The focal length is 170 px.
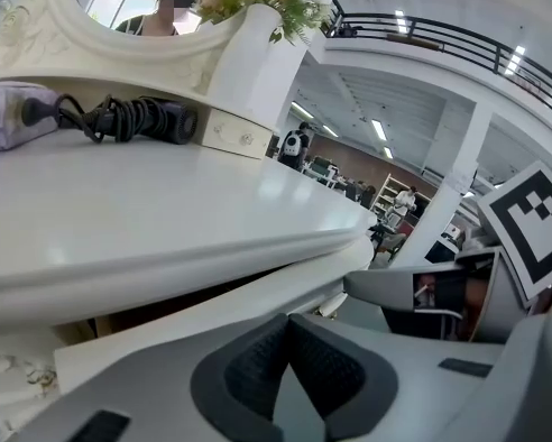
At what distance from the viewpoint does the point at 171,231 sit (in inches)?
2.88

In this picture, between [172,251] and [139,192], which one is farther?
[139,192]

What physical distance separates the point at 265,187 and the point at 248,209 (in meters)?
0.07

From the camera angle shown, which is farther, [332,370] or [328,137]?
[328,137]

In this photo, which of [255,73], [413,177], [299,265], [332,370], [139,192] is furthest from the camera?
[413,177]

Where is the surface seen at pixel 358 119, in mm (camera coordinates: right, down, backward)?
(2052, -2602, -3649)

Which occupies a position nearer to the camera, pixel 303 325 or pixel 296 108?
pixel 303 325

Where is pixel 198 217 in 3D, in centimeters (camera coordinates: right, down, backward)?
(-4.4, -0.2, -9.2)

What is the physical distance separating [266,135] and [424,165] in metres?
5.45

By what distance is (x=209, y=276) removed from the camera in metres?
0.08

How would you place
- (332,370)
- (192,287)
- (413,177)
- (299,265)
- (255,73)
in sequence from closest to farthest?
(332,370) < (192,287) < (299,265) < (255,73) < (413,177)

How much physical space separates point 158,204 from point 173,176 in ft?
0.14

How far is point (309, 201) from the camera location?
0.21 m

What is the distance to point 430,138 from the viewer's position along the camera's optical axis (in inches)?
104.05

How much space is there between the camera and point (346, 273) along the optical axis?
15.4 cm

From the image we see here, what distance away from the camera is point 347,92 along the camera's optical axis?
2.88 meters

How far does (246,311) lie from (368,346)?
74 millimetres

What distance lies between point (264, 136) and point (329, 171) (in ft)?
16.70

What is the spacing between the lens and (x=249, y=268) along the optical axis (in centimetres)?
9.9

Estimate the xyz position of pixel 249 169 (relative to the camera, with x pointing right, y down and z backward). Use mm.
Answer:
(-41, -79, -255)

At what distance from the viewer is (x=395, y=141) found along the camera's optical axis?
147.35 inches

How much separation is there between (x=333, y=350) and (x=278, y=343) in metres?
0.04

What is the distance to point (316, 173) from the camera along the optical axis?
203.35 inches
